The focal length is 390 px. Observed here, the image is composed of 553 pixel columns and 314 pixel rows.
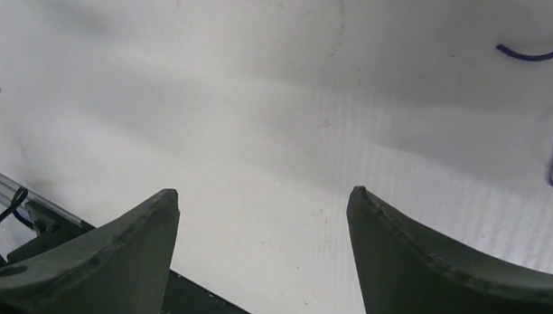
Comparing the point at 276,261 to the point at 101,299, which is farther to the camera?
the point at 276,261

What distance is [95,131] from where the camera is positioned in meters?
0.326

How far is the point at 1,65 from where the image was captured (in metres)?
0.381

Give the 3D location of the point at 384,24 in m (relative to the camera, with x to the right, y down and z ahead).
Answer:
(0.042, -0.052, 0.153)

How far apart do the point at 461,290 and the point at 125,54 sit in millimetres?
249

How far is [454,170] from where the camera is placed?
163 millimetres

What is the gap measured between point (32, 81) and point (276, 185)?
0.274 metres

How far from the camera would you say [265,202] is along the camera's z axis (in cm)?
24.0

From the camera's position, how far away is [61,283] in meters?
0.064

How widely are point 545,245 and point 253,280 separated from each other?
18.7 cm

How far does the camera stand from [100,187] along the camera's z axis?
367mm

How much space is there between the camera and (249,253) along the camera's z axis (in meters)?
0.272

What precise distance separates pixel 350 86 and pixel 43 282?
0.141 meters

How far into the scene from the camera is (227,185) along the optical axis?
0.253 metres

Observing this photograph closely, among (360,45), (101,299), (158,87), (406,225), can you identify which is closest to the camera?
(101,299)

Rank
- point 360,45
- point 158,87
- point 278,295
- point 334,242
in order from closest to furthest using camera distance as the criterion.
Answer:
point 360,45, point 334,242, point 158,87, point 278,295

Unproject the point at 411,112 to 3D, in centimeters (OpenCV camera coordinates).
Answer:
(5.6, -1.8, 16.3)

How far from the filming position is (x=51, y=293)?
6.0 centimetres

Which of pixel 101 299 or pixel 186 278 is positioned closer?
pixel 101 299

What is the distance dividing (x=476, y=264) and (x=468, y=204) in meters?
0.099

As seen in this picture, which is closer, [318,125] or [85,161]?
[318,125]

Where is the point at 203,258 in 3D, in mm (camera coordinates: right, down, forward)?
(-58, 81, 312)

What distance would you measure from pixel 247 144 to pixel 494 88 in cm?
12.9
